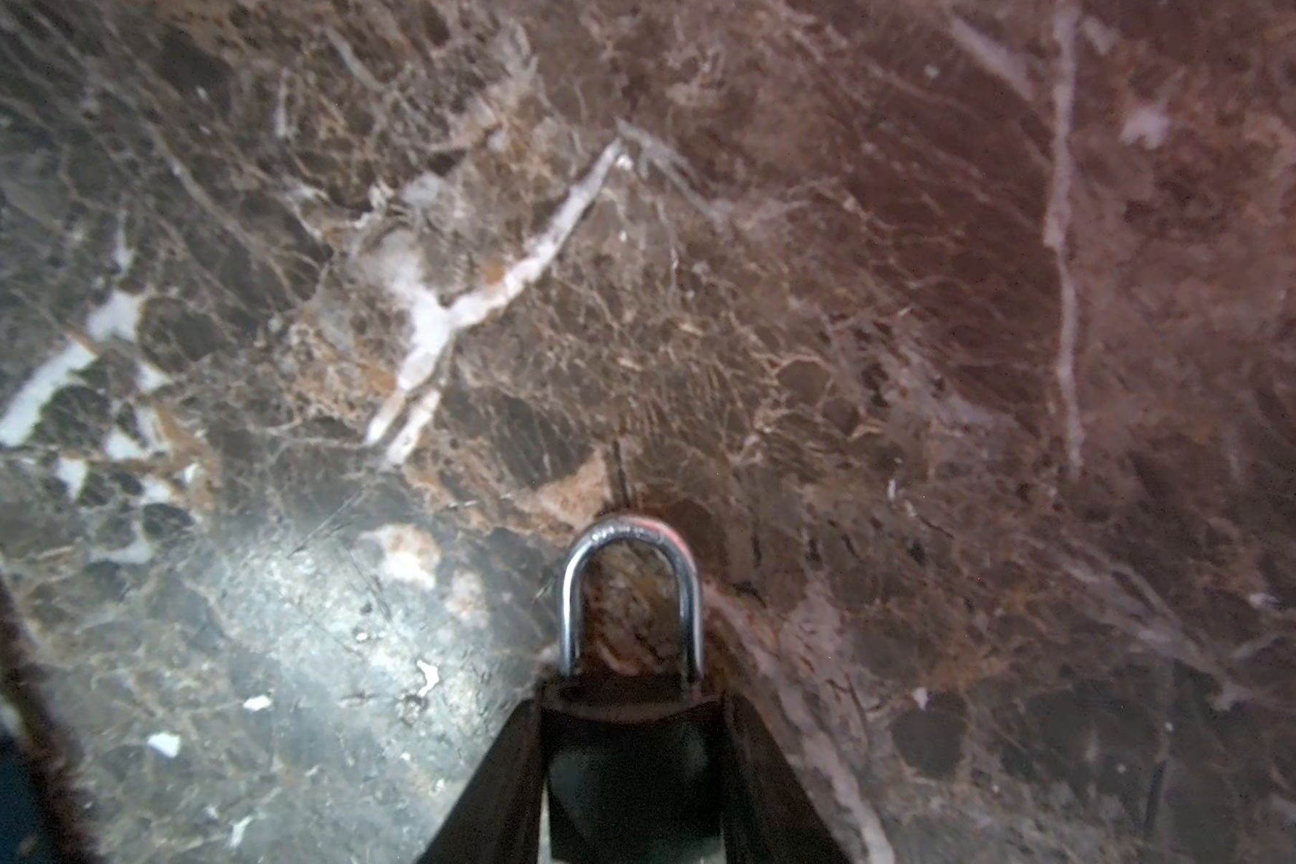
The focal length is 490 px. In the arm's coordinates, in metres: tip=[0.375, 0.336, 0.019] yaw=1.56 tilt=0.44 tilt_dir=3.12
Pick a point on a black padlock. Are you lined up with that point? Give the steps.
Black padlock: pixel (660, 768)
Where the gripper would land: (622, 723)
Error right in the image ≈ 0.006 m
Error up in the image ≈ 0.000 m
Image right, in the arm's axes = (cos(yaw), sin(yaw)) = (cos(1.56), sin(1.56)) = (0.011, 1.000)
Image up, in the arm's axes = (-sin(yaw), cos(yaw)) = (-1.000, 0.011)
Move = error right × image right + error up × image up = 0.006 × (0.011, 1.000) + 0.000 × (-1.000, 0.011) = (0.000, 0.006) m
Goal = tip + move = (0.375, 0.336) + (0.000, 0.006) = (0.375, 0.342) m
Distance to move = √(0.000² + 0.006²) = 0.006 m
Lined up (within 0.02 m)? 0.006 < 0.02, so yes
